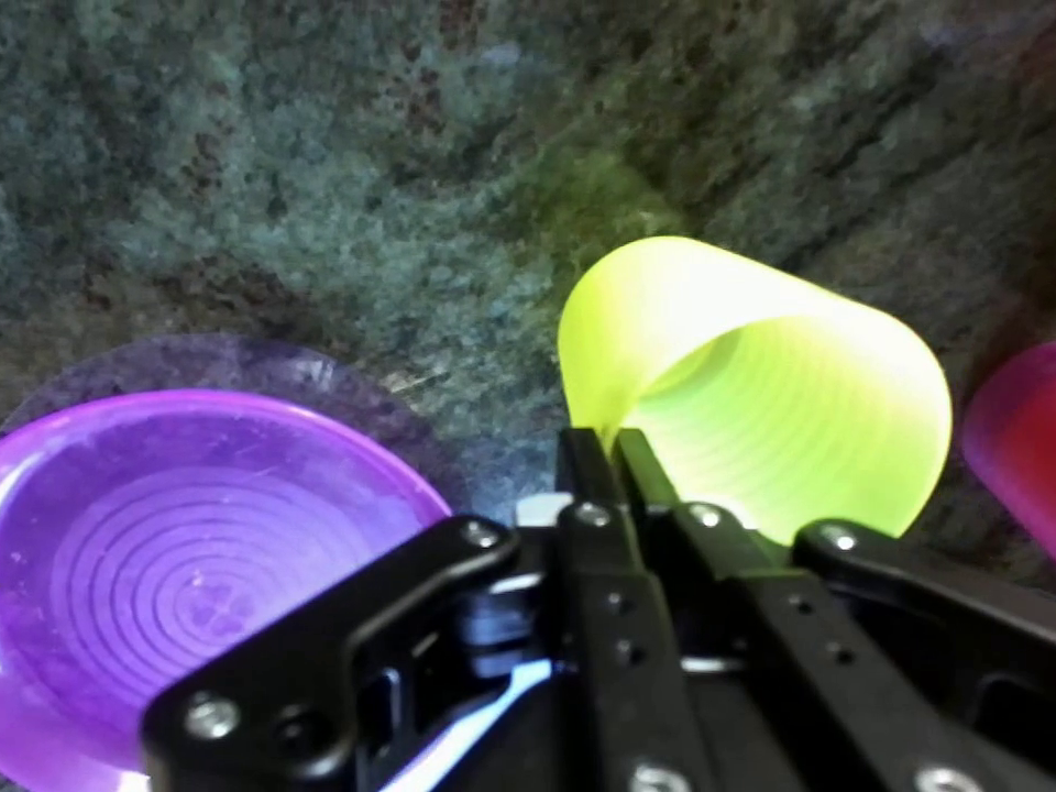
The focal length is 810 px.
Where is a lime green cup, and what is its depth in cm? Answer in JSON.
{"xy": [788, 430], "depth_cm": 21.1}
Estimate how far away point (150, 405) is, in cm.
23.6
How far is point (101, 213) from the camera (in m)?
0.225
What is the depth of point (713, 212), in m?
0.241
